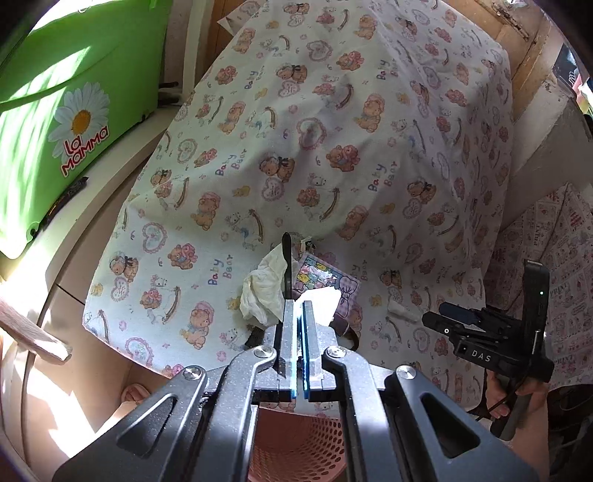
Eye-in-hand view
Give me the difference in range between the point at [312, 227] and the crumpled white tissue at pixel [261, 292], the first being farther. 1.8 in
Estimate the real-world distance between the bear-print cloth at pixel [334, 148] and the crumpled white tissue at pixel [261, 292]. 6.4 in
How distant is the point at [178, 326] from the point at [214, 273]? 2.8 in
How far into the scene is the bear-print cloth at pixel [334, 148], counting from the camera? 8.4 in
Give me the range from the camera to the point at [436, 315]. 8.6 in
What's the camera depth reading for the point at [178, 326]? 7.7 in
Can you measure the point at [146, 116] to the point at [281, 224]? 13.9 in
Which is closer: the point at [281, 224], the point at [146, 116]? the point at [281, 224]
